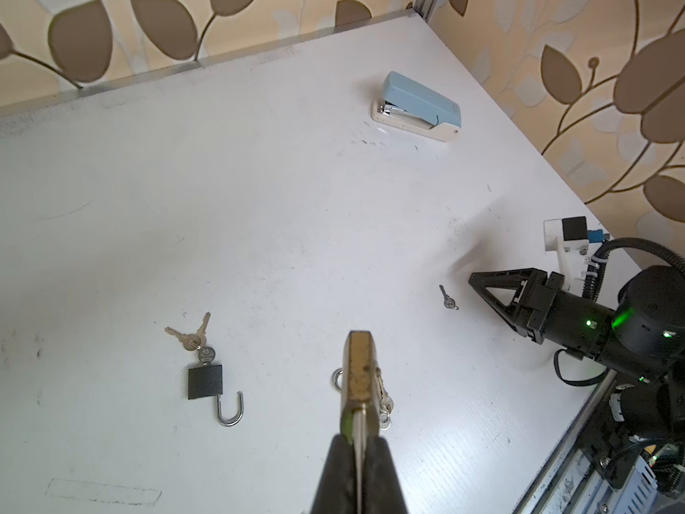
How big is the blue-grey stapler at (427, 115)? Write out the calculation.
Real size ≈ 14.5 cm
Edges: (381, 94), (459, 131)
Size in pixels = √((459 − 381)² + (131 − 94)²) = 86 px
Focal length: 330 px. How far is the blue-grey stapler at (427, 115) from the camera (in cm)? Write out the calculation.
Depth = focal length × real size / size in pixels = 330 × 14.5 / 86 = 55.6 cm
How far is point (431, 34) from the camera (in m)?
0.684
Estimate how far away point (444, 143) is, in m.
0.569
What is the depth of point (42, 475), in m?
0.282
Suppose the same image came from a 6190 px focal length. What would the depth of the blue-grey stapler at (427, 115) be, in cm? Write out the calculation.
Depth = focal length × real size / size in pixels = 6190 × 14.5 / 86 = 1043.7 cm
